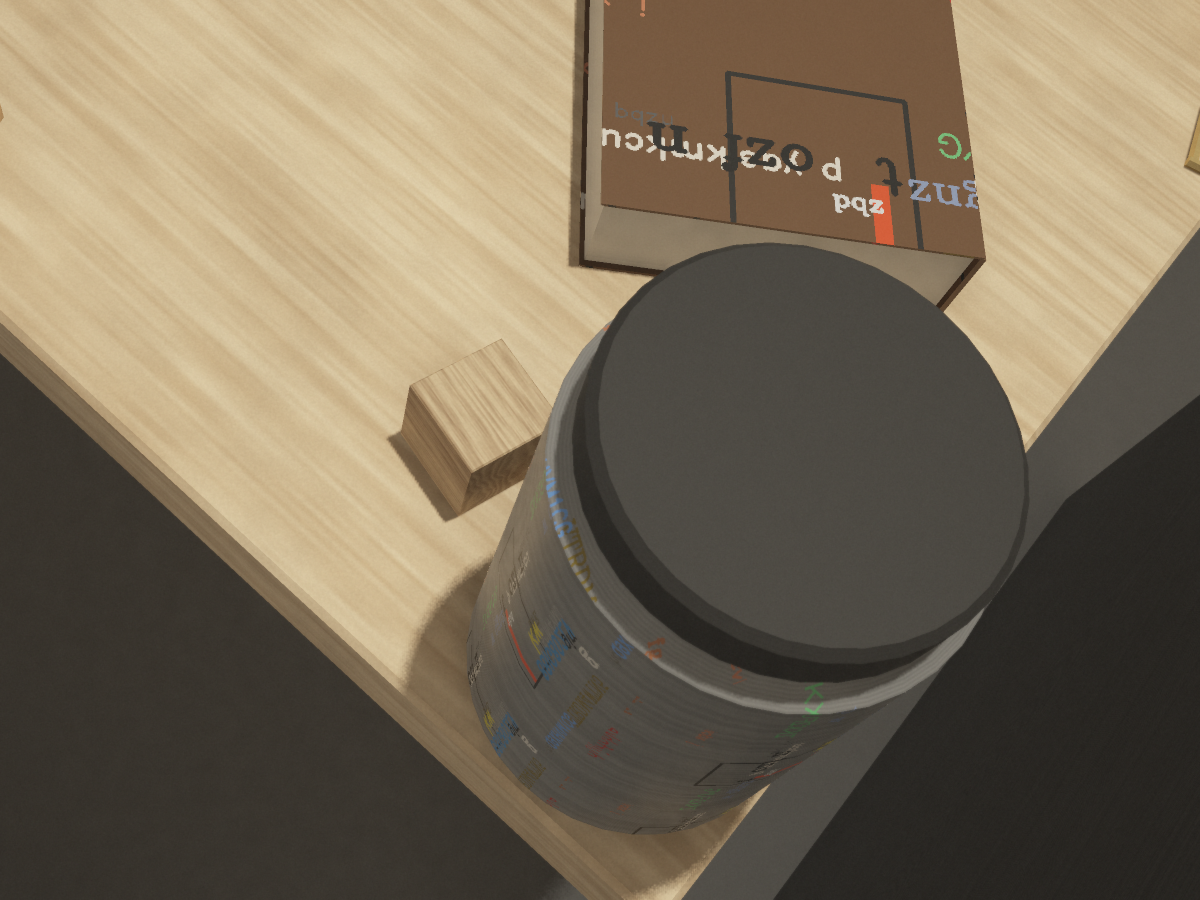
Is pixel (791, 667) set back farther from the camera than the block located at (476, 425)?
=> No.
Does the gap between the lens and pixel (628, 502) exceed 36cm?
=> No.
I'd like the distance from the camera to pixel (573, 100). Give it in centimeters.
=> 44.0cm.
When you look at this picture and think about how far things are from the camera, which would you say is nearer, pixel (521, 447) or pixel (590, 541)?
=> Pixel (590, 541).
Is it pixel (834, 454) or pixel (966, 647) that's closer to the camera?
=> Pixel (834, 454).
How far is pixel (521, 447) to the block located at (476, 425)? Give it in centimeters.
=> 1.3cm.
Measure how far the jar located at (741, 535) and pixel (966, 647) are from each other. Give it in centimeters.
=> 118.3cm.
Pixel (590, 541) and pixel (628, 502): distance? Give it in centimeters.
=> 1.6cm.
